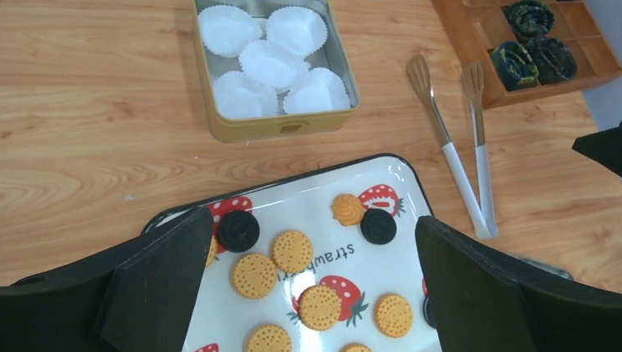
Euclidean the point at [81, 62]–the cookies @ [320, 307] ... 39.2 cm
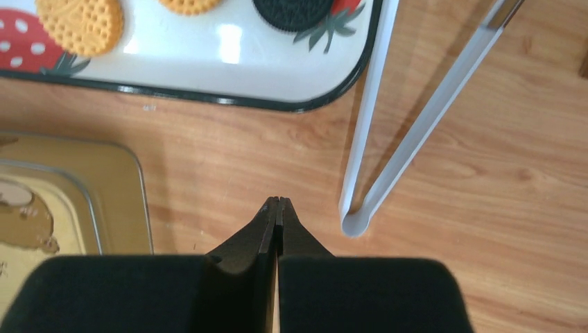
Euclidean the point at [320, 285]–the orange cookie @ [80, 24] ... 21.9 cm
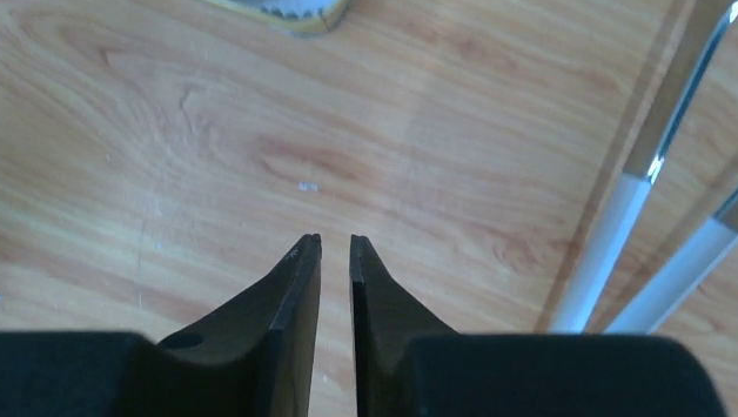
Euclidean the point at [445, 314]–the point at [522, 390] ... 24.1 cm
